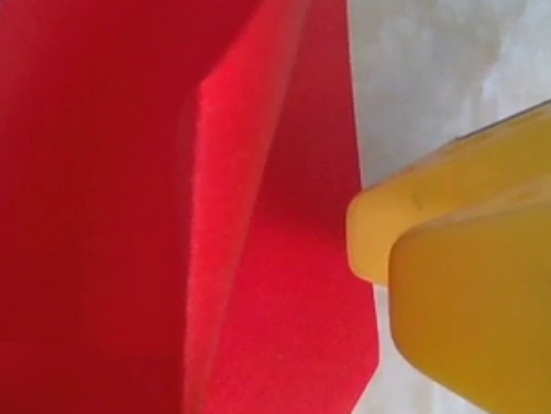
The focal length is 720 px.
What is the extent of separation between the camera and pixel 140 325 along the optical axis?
12.7 centimetres

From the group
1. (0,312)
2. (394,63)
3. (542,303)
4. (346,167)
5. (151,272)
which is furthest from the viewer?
(394,63)

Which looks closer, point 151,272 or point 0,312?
point 0,312

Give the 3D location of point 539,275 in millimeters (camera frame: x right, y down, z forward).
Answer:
(25, 6, 72)

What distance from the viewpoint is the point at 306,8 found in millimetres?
176

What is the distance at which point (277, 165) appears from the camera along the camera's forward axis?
15.9 centimetres

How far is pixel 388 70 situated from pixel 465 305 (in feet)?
0.413

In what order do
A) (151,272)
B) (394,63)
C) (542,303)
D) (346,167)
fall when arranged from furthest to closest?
(394,63) → (346,167) → (151,272) → (542,303)

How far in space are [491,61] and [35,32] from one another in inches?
6.52

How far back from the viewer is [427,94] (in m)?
0.211

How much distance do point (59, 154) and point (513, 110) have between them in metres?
0.174

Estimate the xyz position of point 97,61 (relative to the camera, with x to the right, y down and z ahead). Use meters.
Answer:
(-0.032, -0.027, 0.129)

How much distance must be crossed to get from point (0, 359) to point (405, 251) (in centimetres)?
6.3

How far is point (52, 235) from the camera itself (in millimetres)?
117

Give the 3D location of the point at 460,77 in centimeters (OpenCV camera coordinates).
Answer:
(5.5, -3.9, 22.6)

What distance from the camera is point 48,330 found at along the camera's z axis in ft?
0.373

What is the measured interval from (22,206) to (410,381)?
0.368 feet

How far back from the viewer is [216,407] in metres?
0.136

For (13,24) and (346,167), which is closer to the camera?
(13,24)

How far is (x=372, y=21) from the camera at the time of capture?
0.196 metres

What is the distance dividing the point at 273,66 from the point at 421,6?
0.073 m

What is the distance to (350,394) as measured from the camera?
0.167m

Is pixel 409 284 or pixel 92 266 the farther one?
pixel 92 266
